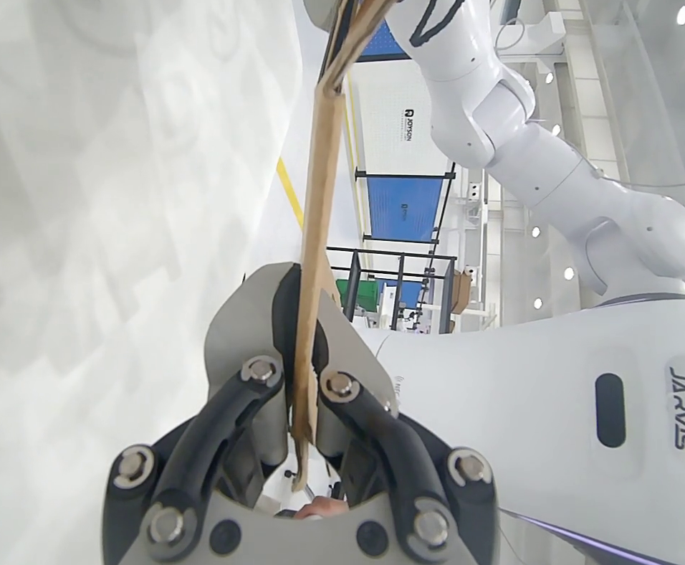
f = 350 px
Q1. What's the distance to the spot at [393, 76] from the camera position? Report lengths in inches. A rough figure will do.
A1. Roughly 130 in.

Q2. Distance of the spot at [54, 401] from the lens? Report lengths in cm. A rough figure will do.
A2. Roughly 17 cm.

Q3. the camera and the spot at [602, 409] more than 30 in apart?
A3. No.

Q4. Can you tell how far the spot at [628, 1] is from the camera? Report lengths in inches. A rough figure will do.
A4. Roughly 163 in.

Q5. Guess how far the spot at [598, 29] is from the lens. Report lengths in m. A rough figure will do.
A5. Roughly 4.57 m.

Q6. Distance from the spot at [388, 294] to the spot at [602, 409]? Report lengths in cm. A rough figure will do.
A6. Roughly 282 cm.

